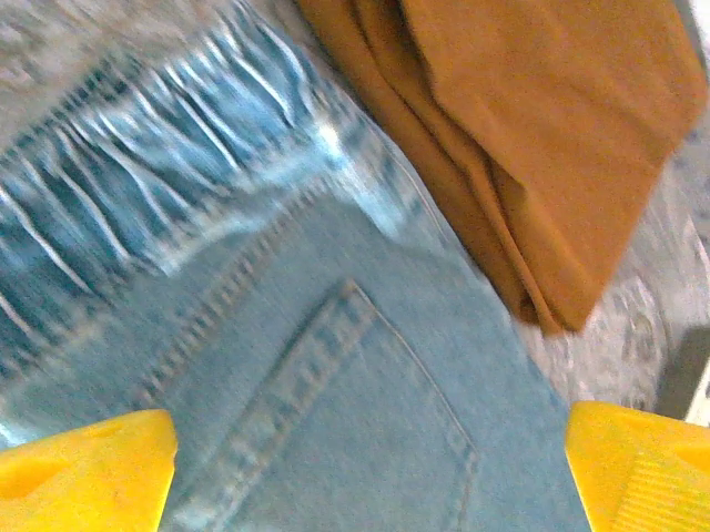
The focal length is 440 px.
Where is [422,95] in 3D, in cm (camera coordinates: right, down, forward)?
(3.2, -8.9, 22.6)

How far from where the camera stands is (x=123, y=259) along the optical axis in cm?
18.0

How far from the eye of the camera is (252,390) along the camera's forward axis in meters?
0.190

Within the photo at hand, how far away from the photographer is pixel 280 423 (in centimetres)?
19.1

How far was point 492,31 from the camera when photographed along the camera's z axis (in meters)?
0.243

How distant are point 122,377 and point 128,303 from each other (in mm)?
30

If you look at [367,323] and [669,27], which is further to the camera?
[669,27]

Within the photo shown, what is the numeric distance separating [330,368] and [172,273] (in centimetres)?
8.3

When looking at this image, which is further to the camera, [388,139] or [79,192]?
[388,139]

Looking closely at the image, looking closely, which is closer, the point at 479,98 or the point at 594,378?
the point at 479,98

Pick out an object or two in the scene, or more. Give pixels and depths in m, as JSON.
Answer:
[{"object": "gathered waistband", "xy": [111, 188], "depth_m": 0.180}, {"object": "back patch pocket", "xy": [355, 410], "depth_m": 0.213}]

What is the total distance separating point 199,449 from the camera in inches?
6.95

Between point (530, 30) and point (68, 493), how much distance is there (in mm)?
301

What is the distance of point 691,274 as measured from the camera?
414 mm

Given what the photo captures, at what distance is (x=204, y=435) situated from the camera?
178 mm

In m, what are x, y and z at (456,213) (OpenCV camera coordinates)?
(0.058, -0.032, 0.263)

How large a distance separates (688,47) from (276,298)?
36.6 centimetres

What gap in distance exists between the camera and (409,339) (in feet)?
0.796
